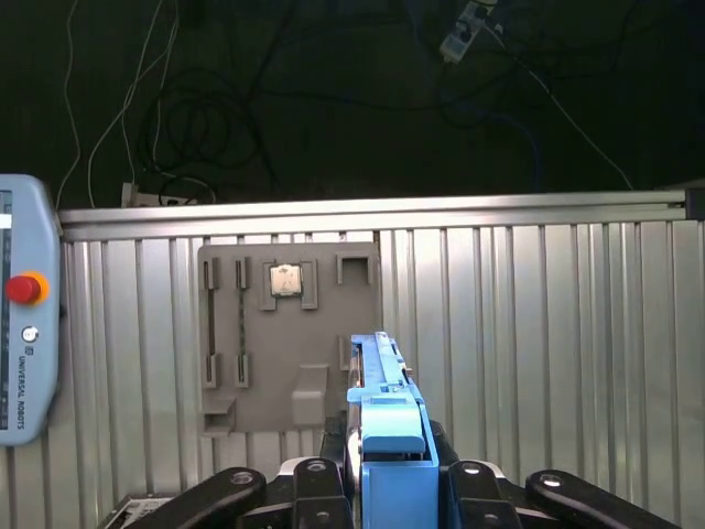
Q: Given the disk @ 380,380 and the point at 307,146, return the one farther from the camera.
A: the point at 307,146
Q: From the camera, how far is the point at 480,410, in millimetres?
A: ~525 millimetres
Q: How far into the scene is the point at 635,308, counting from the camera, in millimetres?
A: ~533 millimetres
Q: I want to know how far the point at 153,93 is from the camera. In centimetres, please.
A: ~132.5 centimetres
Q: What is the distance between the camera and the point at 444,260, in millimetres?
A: ~522 millimetres
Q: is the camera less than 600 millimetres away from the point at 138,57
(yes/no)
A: no
